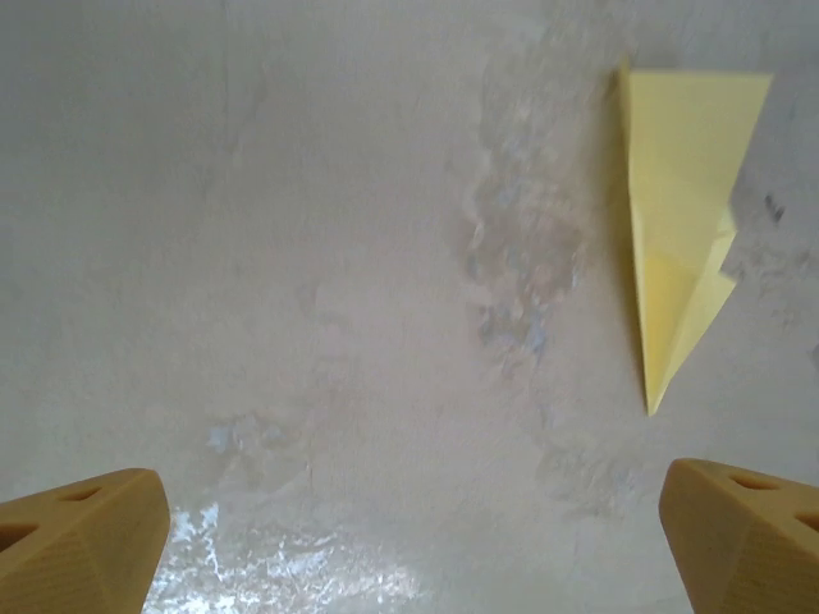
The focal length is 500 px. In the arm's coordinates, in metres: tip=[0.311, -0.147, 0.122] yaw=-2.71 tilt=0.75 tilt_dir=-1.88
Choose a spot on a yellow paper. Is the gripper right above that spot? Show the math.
Yellow paper: pixel (689, 122)
Going straight down, the gripper lands at: (253, 412)
Error right in the image ≈ 0.224 m
Error up in the image ≈ 0.150 m
Image right, in the arm's axes = (cos(yaw), sin(yaw)) = (cos(-2.71), sin(-2.71)) = (-0.908, -0.418)
Image up, in the arm's axes = (-sin(yaw), cos(yaw)) = (0.418, -0.908)
Move = error right × image right + error up × image up = 0.224 × (-0.908, -0.418) + 0.150 × (0.418, -0.908) = (-0.141, -0.230) m
Target = tip + move = (0.311, -0.147) + (-0.141, -0.230) = (0.170, -0.377) m
Length of the move = √((-0.141)² + (-0.230)²) = 0.270 m
Lined up (within 0.02 m)? 0.270 ≥ 0.02, so no
